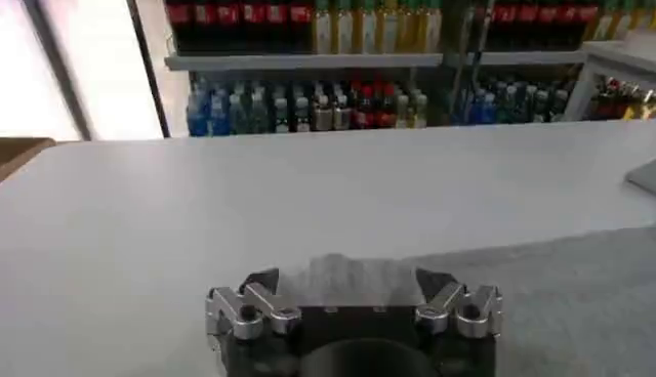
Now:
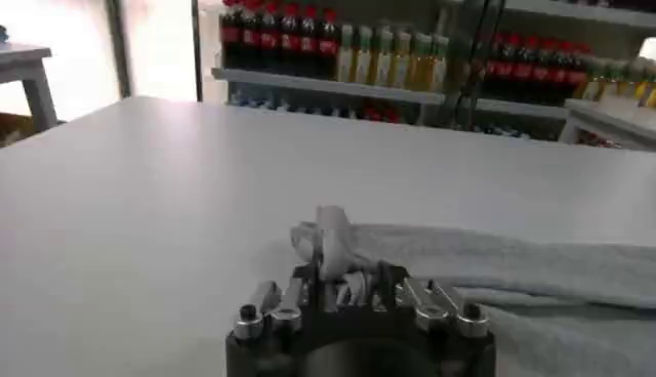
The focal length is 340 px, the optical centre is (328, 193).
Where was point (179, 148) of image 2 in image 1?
[132, 256]
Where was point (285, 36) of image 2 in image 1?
[247, 7]
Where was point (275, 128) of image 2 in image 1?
[273, 171]
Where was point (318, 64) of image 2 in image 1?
[291, 35]
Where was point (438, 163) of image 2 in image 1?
[521, 197]
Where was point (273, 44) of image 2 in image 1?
[234, 18]
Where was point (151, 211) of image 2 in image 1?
out of view
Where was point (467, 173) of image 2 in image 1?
[572, 211]
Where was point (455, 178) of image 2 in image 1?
[564, 228]
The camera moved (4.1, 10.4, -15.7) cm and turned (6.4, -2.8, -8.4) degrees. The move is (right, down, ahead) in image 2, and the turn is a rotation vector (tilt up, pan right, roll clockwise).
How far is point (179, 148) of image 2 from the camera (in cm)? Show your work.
Match in image 1: (132, 256)
Lens distortion: small
With the camera's turn undone = (132, 256) rotated by (-6.4, 2.8, 8.4) degrees = (140, 265)
Parallax in y = 265 - 148 = 117 px
Pixels from centre = 265 - 193 = 72 px
Depth = (focal length * move down - pixels from centre * move ahead) / parallax = (340 * 10.4 - 72 * (-15.7)) / 117 = (3536 - (-1130.4)) / 117 = 4666.4 / 117 = 39.9 cm
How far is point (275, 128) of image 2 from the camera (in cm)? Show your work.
Match in image 1: (273, 171)
Lens distortion: small
With the camera's turn undone = (273, 171) rotated by (-6.4, 2.8, 8.4) degrees = (291, 202)
Parallax in y = 202 - 128 = 74 px
Pixels from centre = 202 - 193 = 9 px
Depth = (focal length * move down - pixels from centre * move ahead) / parallax = (340 * 10.4 - 9 * (-15.7)) / 74 = (3536 - (-141.3)) / 74 = 3677.3 / 74 = 49.7 cm
